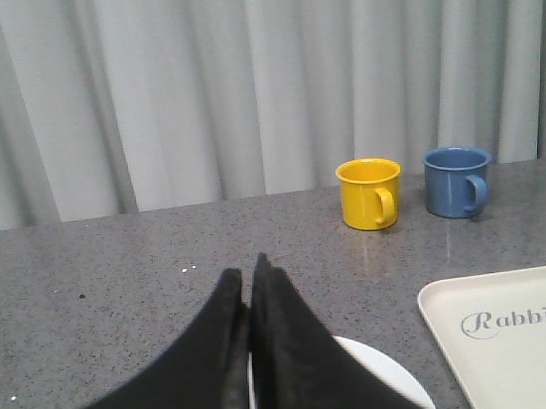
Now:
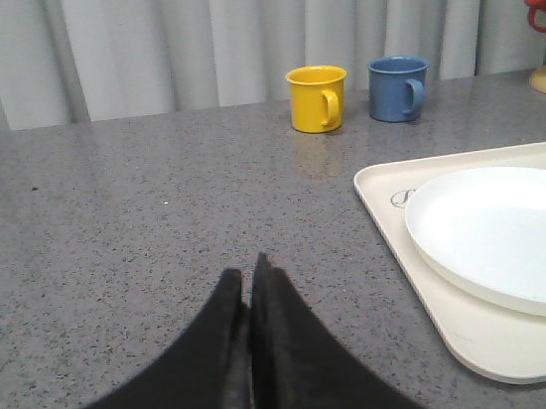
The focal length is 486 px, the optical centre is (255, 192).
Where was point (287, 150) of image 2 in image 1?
[339, 252]
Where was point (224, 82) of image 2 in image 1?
[271, 171]
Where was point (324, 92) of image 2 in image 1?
[377, 191]
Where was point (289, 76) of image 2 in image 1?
[339, 172]
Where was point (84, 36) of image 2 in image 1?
[134, 131]
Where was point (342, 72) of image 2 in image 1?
[397, 168]
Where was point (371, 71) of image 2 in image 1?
[427, 166]
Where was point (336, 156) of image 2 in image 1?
[393, 261]
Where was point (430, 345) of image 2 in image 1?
out of view
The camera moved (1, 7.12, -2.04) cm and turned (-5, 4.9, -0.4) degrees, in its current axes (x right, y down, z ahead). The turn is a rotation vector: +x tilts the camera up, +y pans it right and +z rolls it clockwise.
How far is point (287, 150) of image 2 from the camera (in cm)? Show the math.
Match in image 1: (339, 252)
Lens distortion: small
Corrected for the turn = (339, 252) rotated by (5, -4.9, 0.4) degrees = (296, 209)
Parallax in y = 209 - 150 = 59 px
Pixels from centre = 209 - 192 = 17 px
Depth = (focal length * move down - pixels from centre * move ahead) / parallax = (486 * 7.12 - 17 * (-2.04)) / 59 = (3460.32 - (-34.68)) / 59 = 3495 / 59 = 59.2 cm
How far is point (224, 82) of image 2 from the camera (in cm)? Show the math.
Match in image 1: (271, 171)
Lens distortion: small
Corrected for the turn = (271, 171) rotated by (5, -4.9, 0.4) degrees = (230, 128)
Parallax in y = 128 - 82 = 46 px
Pixels from centre = 128 - 192 = -64 px
Depth = (focal length * move down - pixels from centre * move ahead) / parallax = (486 * 7.12 - (-64) * (-2.04)) / 46 = (3460.32 - 130.56) / 46 = 3329.76 / 46 = 72.4 cm
